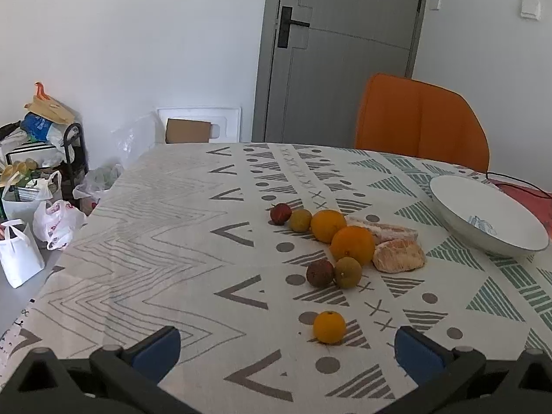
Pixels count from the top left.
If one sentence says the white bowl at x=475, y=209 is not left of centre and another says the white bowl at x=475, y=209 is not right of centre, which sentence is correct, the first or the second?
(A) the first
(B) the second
A
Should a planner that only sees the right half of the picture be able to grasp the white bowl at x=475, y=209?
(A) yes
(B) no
A
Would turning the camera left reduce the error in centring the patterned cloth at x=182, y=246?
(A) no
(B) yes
B
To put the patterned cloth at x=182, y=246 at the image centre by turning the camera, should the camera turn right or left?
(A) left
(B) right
A
